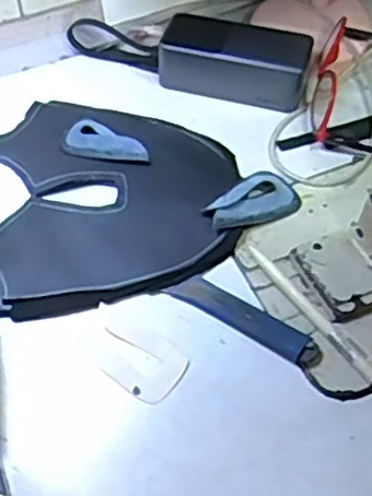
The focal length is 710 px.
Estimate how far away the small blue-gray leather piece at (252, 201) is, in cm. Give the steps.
Edges: (211, 225), (291, 185)
Actual span ≈ 6.9 cm
Span in pixels = sqrt((291 - 211)^2 + (225 - 185)^2) = 89 px
Distance = focal length * actual span / span in pixels = 710 * 6.9 / 89 = 55.0 cm
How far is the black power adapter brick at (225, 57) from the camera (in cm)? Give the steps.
Edges: (158, 46), (306, 75)
Actual span ≈ 13.1 cm
Span in pixels = sqrt((306 - 158)^2 + (75 - 46)^2) = 151 px
Distance = focal length * actual span / span in pixels = 710 * 13.1 / 151 = 61.6 cm
